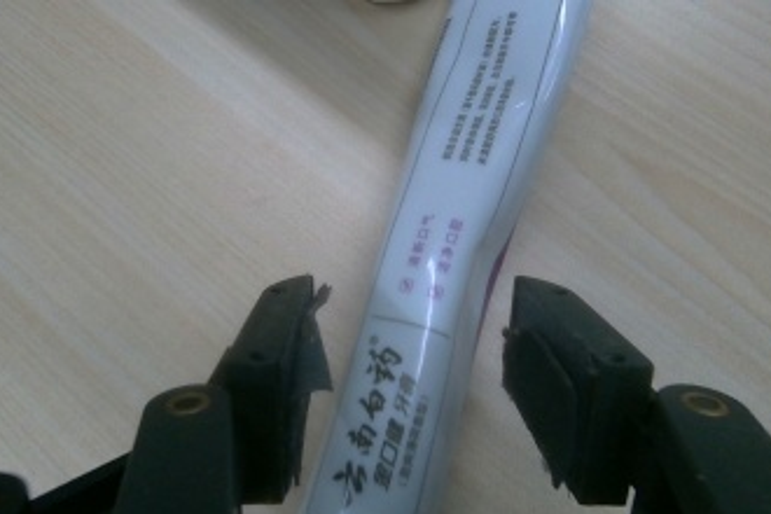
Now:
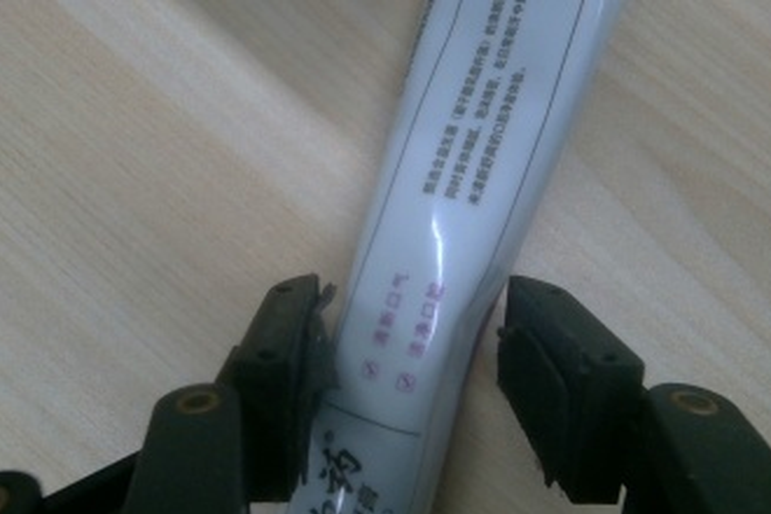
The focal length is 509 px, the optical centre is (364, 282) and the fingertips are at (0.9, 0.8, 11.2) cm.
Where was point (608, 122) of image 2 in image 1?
[582, 128]
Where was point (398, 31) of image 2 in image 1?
[415, 66]
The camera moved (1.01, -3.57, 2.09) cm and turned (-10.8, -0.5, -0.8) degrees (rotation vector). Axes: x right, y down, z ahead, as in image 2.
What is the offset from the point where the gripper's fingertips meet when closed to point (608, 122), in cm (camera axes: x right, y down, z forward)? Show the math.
In image 1: (582, 128)
Lens distortion: small
Without the rotation = (582, 128) rotated by (10.8, 0.5, 0.8) degrees = (608, 18)
Disparity in y = 18 - 122 = -104 px
Pixels from centre = 18 - 282 = -264 px
Depth = (focal length × move down - pixels from centre × move ahead) / disparity = (509 × (-3.57) - (-264) × 2.09) / (-104) = (-1817.13 - (-551.76)) / (-104) = -1265.37 / (-104) = 12.2 cm
Right of the camera = (x - centre x) × depth / focal length = (608 - 364) × 12.2 / 509 = 5.8 cm
Down from the camera = (y - centre y) × depth / focal length = (122 - 282) × 12.2 / 509 = -3.8 cm
Offset = (right, down, depth) - fingertips = (5.8, -3.8, 12.2) - (0.9, 0.8, 11.2) = (4.9, -4.6, 1.0) cm
If I closed now, would that point be between the fingertips? no
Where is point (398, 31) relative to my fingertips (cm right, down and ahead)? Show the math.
In image 1: (415, 66)
Lens distortion: small
Without the rotation = (415, 66) rotated by (10.8, 0.5, 0.8) degrees = (429, -58)
Disparity in y = -58 - 31 = -89 px
Pixels from centre = -58 - 282 = -340 px
Depth = (focal length × move down - pixels from centre × move ahead) / disparity = (509 × (-3.57) - (-340) × 2.09) / (-89) = (-1817.13 - (-710.6)) / (-89) = -1106.53 / (-89) = 12.4 cm
Right of the camera = (x - centre x) × depth / focal length = (398 - 364) × 12.4 / 509 = 0.8 cm
Down from the camera = (y - centre y) × depth / focal length = (31 - 282) × 12.4 / 509 = -6.1 cm
Offset = (right, down, depth) - fingertips = (0.8, -6.1, 12.4) - (0.9, 0.8, 11.2) = (-0.1, -6.9, 1.2) cm
If I closed now, would that point be between the fingertips? no
